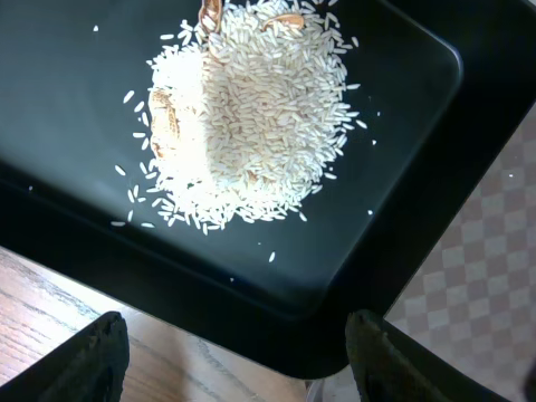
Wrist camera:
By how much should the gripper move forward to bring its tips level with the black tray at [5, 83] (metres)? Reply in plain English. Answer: About 0.108 m.
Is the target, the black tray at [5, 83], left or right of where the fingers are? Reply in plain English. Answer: Left, judging by the image.
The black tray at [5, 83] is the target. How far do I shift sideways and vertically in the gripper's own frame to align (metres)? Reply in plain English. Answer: Move 0.109 m left and 0.048 m up.
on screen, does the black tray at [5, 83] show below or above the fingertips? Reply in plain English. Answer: In the picture, the black tray at [5, 83] is above the fingertips.
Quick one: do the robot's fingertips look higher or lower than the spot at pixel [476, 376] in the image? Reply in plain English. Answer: In the image, the robot's fingertips appear higher than the spot at pixel [476, 376].
